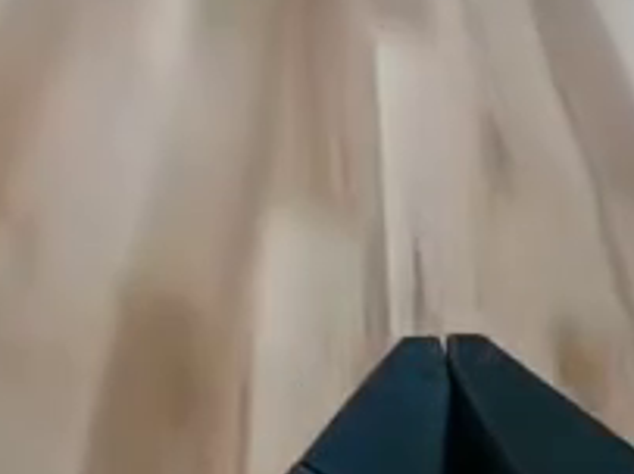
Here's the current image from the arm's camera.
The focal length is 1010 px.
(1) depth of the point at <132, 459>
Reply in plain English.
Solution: Relative to the camera, the point at <132, 459> sits at a depth of 0.280 meters.
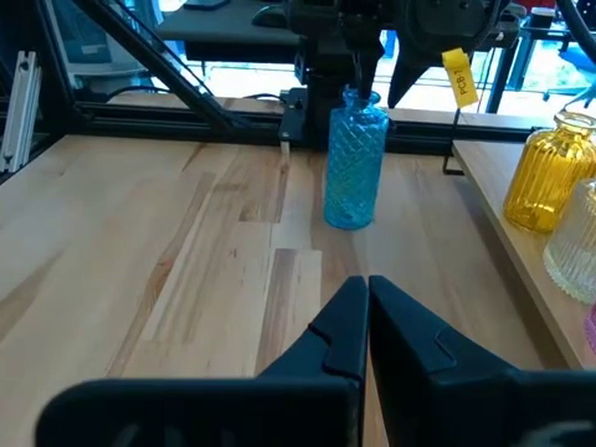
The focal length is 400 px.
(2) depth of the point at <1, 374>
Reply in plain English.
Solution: Relative to the camera, the point at <1, 374> sits at a depth of 0.282 meters.
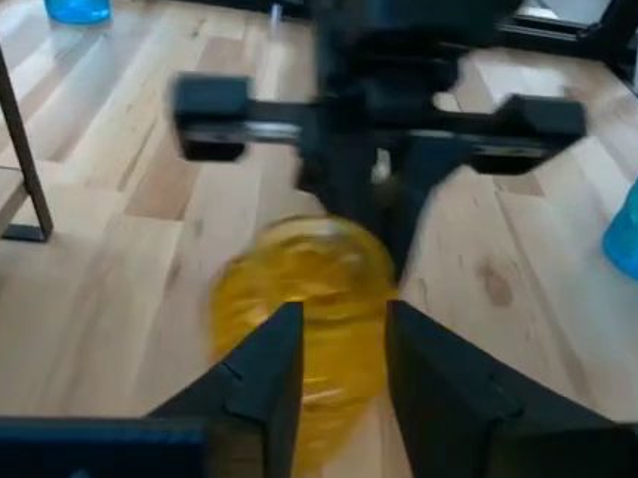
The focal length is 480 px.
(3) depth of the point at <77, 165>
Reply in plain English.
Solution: Relative to the camera, the point at <77, 165> sits at a depth of 0.326 meters.
